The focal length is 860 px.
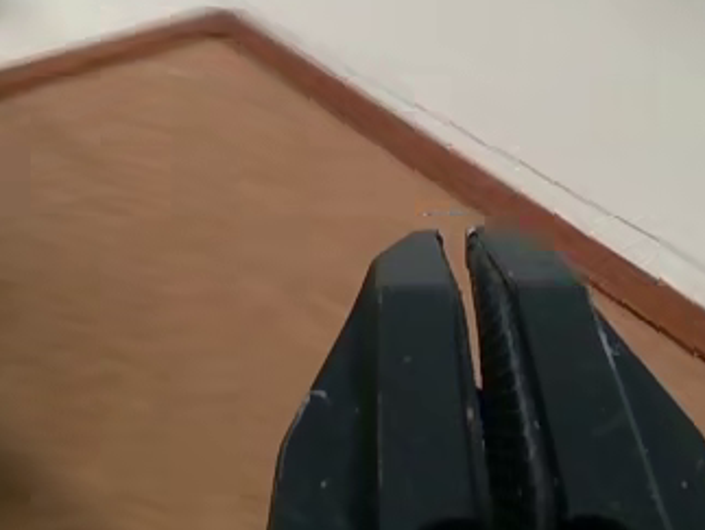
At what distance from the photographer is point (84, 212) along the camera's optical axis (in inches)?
10.94

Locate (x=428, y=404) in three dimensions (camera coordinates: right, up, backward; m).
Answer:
(0.006, -0.011, -0.067)

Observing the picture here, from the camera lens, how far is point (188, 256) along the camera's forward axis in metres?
0.266

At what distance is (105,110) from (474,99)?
0.154 metres

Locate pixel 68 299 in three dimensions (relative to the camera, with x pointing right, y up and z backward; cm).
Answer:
(-8.0, -1.0, -24.8)

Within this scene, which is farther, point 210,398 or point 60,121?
point 60,121

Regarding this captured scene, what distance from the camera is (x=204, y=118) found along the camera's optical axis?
1.076ft

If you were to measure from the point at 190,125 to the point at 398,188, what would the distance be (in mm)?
83

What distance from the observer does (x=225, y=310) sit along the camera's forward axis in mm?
250

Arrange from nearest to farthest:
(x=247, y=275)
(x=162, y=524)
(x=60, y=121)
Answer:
(x=162, y=524) < (x=247, y=275) < (x=60, y=121)

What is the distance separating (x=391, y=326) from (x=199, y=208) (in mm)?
219

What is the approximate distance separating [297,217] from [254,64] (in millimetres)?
106

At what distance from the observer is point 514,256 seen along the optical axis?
3.38 inches

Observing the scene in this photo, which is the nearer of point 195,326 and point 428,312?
point 428,312

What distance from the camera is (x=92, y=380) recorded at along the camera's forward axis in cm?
22.8

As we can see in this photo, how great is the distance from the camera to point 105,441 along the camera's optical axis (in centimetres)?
21.4

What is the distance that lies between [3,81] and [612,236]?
0.775 ft

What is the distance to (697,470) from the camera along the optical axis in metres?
0.065

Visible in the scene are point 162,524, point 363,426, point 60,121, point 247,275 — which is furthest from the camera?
point 60,121

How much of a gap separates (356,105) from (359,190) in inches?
2.09

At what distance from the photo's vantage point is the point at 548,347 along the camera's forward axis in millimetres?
72

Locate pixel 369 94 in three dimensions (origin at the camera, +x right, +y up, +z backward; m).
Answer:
(0.008, 0.073, -0.368)
